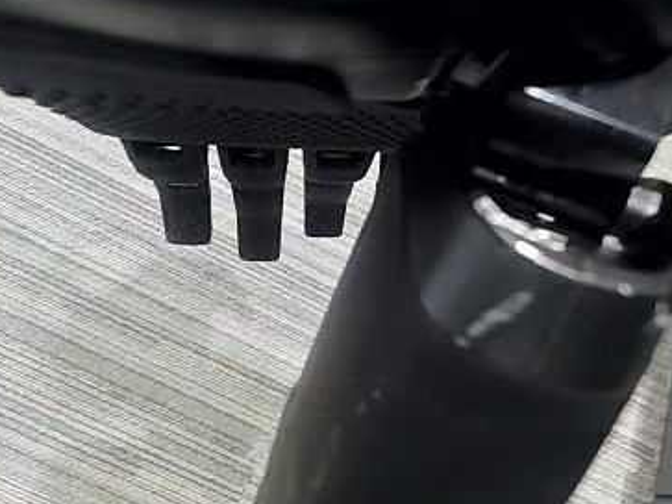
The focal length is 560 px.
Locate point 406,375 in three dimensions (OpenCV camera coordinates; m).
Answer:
(0.008, 0.014, 0.063)

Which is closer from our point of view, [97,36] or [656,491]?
[97,36]

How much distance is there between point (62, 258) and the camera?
1.963 ft

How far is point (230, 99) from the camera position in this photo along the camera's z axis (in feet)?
0.22

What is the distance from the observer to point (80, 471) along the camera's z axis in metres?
0.55

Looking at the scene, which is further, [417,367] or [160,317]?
[160,317]

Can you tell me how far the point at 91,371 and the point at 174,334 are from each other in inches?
3.53

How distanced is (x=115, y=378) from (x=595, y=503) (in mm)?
567

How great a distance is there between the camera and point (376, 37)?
5.5 centimetres

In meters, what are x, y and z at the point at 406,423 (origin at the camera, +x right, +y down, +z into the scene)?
(0.008, 0.019, 0.064)

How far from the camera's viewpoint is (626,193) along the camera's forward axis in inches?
2.43

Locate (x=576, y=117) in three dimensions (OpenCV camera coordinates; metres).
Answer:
(0.025, -0.014, 0.058)

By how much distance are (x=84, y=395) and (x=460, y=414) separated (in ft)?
1.93

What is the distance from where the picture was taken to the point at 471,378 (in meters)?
0.06

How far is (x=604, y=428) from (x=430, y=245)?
0.089 ft

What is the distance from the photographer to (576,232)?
0.06 m

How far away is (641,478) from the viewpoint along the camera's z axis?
0.69 m

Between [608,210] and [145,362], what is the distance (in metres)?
0.59

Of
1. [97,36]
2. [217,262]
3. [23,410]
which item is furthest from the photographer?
[217,262]

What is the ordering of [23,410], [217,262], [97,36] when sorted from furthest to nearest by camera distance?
[217,262] → [23,410] → [97,36]

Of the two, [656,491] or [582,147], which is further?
[656,491]

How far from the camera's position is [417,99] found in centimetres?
6.8

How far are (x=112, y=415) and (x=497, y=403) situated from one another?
0.59 meters
